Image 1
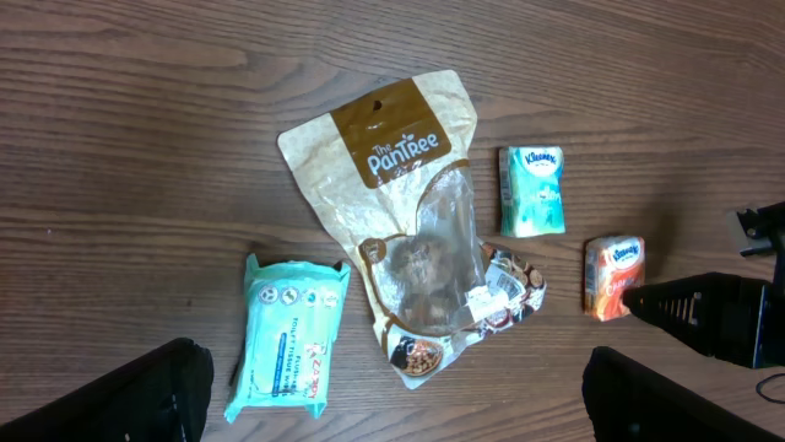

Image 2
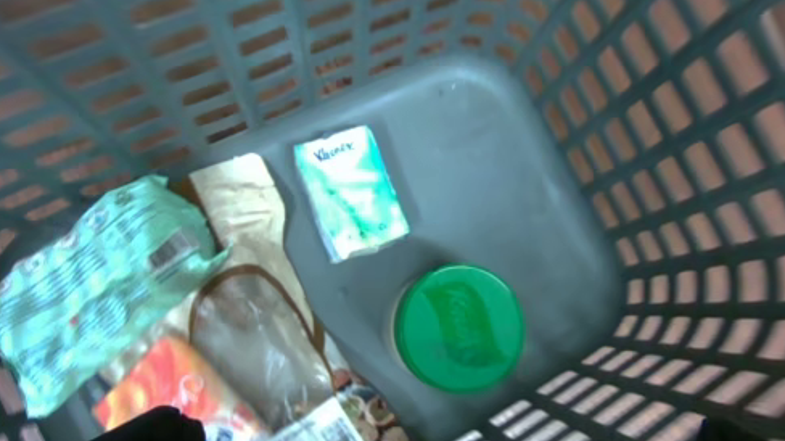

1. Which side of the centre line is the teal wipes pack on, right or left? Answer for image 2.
left
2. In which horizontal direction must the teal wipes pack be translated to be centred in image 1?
left
